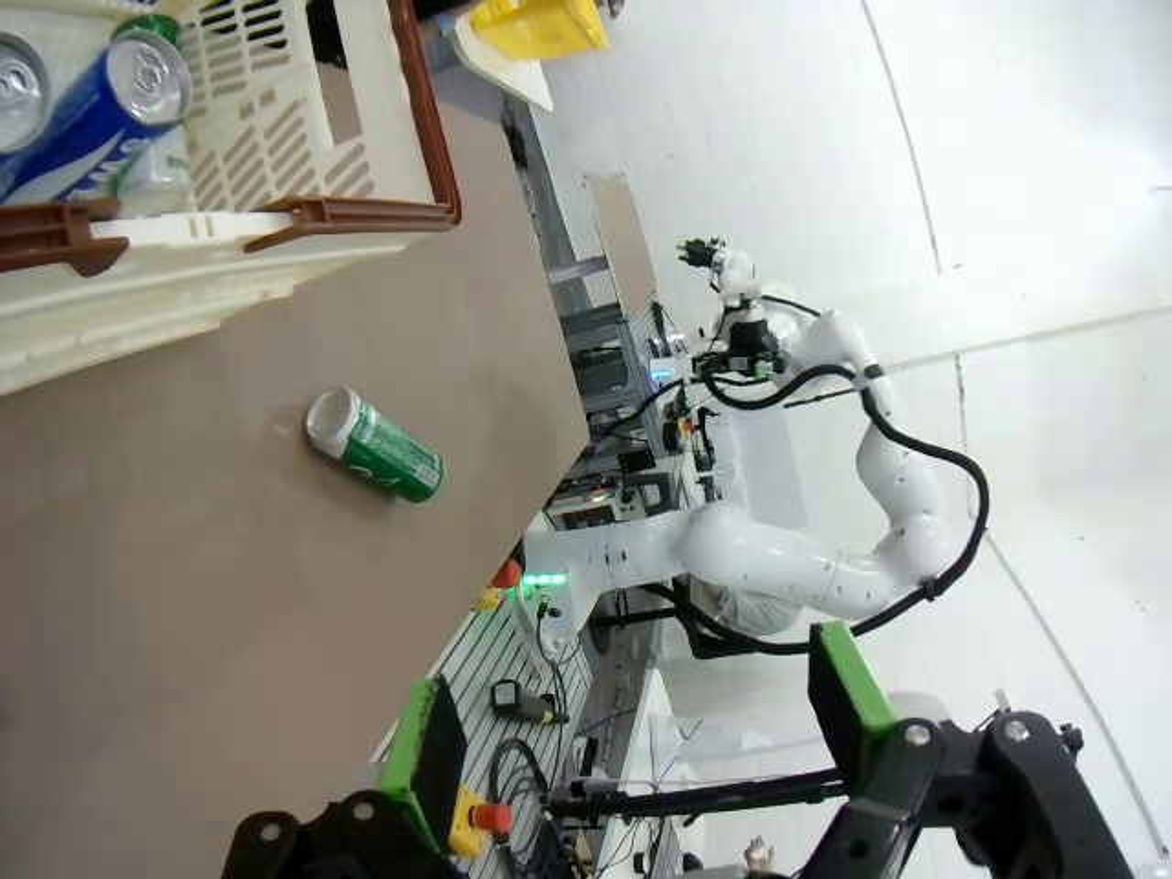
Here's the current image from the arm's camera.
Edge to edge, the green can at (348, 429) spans 4.9 cm.
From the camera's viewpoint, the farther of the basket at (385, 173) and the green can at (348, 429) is the green can.
